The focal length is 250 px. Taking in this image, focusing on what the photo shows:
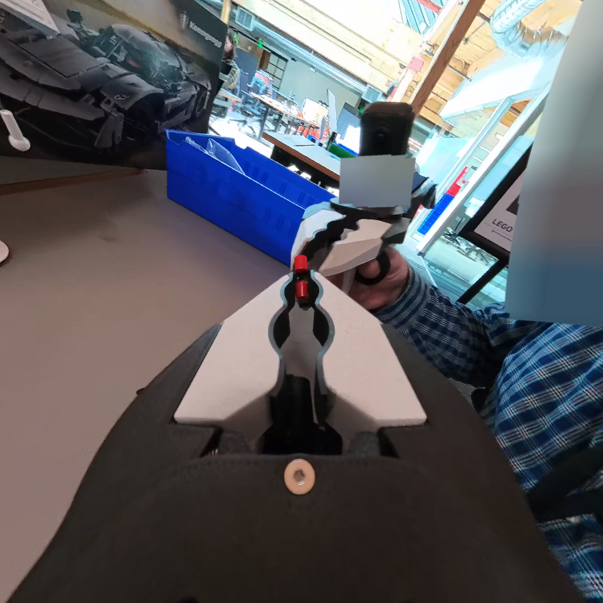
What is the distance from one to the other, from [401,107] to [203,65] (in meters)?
0.442

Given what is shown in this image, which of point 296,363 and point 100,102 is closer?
point 296,363

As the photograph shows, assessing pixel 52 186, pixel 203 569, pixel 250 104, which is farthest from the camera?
pixel 250 104

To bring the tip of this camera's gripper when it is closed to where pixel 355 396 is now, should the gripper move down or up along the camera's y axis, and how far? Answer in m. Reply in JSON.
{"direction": "down", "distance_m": 0.041}

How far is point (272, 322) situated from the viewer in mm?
96

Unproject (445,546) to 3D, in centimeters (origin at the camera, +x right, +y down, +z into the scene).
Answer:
(2.3, 4.0, 4.1)

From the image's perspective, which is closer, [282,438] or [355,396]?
[355,396]

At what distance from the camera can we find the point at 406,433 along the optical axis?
6.0 centimetres

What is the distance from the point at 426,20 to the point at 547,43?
2.016 m

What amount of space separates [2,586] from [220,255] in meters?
0.329

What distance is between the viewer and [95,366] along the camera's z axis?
0.192m

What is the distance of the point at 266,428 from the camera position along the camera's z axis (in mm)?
76

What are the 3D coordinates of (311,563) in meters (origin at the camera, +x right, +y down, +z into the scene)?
(0.002, 0.041, 0.039)

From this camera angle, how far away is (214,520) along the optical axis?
0.044 meters

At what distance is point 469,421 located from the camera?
0.206ft

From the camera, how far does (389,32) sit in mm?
4575

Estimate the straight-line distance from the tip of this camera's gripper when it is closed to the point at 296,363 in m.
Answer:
0.156

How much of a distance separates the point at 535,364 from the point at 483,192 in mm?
4288

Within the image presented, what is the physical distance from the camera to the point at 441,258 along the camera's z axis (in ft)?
13.431

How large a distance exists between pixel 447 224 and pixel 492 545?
14.863ft

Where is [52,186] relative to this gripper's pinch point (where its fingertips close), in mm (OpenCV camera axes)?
(-323, -134, 177)

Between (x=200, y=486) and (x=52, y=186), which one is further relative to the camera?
(x=52, y=186)

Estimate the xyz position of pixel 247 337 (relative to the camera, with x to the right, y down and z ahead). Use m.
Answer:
(-0.019, 0.013, 0.089)

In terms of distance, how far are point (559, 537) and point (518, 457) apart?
0.060m

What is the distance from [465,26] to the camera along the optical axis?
2759 mm

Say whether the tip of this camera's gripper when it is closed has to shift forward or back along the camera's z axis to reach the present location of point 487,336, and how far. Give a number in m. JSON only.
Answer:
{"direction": "forward", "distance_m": 0.213}

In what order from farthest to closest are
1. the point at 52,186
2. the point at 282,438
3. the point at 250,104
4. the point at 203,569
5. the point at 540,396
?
the point at 250,104
the point at 52,186
the point at 540,396
the point at 282,438
the point at 203,569
